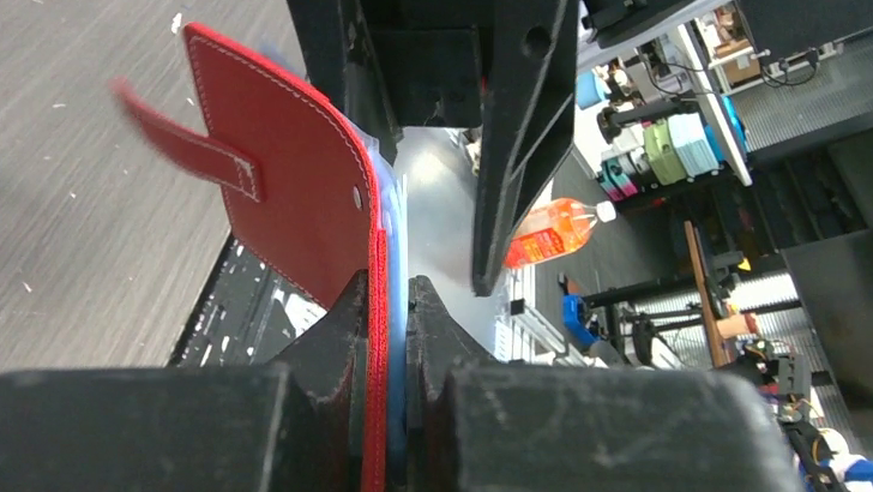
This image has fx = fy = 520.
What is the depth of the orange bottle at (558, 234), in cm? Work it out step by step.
Real size ≈ 8.7 cm
Edges: (547, 204), (566, 253)
Size in pixels = √((566 − 547)² + (253 − 204)²) = 53 px
Depth = focal length × real size / size in pixels = 520 × 8.7 / 53 = 85.4 cm
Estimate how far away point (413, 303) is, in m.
0.112
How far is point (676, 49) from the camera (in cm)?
93.2
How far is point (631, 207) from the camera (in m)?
4.835
